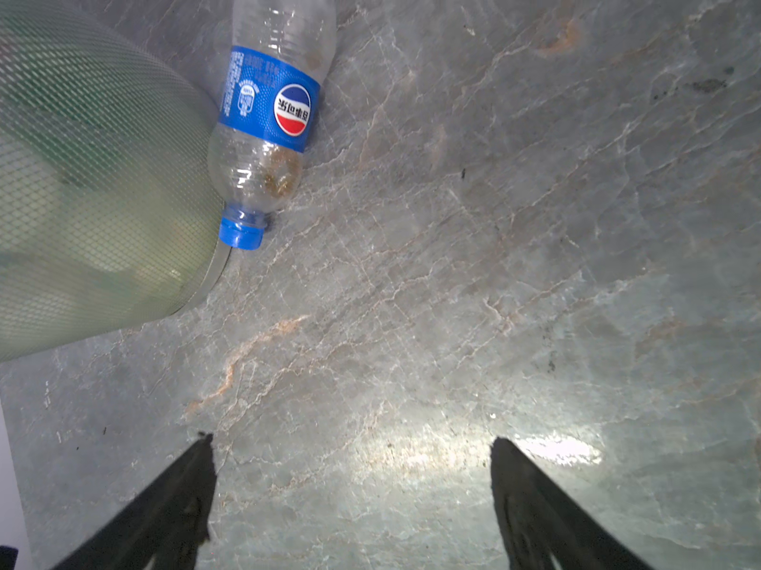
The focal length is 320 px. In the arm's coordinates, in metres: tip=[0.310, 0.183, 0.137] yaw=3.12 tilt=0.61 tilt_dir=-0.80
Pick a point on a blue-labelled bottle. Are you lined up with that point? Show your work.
Blue-labelled bottle: pixel (285, 32)
Spot straight below the gripper: (434, 347)
Gap right in the image ~ -0.074 m
Gap up in the image ~ 0.175 m
Image right, in the arm's axes = (cos(yaw), sin(yaw)) = (cos(3.12), sin(3.12)) = (-1.000, 0.022)
Image up, in the arm's axes = (-sin(yaw), cos(yaw)) = (-0.022, -1.000)
Move = gap right * image right + gap up * image up = -0.074 * (-1.000, 0.022) + 0.175 * (-0.022, -1.000) = (0.070, -0.177) m
Target = tip + move = (0.310, 0.183) + (0.070, -0.177) = (0.380, 0.006) m
Length of the move = sqrt(0.070**2 + (-0.177)**2) = 0.190 m
Lined up (within 0.02 m)? 0.190 >= 0.02, so no
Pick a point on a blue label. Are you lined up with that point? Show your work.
Blue label: pixel (272, 93)
Spot straight below the gripper: (434, 347)
Gap right in the image ~ -0.082 m
Gap up in the image ~ 0.144 m
Image right, in the arm's axes = (cos(yaw), sin(yaw)) = (cos(3.12), sin(3.12)) = (-1.000, 0.022)
Image up, in the arm's axes = (-sin(yaw), cos(yaw)) = (-0.022, -1.000)
Move = gap right * image right + gap up * image up = -0.082 * (-1.000, 0.022) + 0.144 * (-0.022, -1.000) = (0.079, -0.146) m
Target = tip + move = (0.310, 0.183) + (0.079, -0.146) = (0.389, 0.037) m
Length of the move = sqrt(0.079**2 + (-0.146)**2) = 0.166 m
Lined up (within 0.02 m)? 0.166 >= 0.02, so no
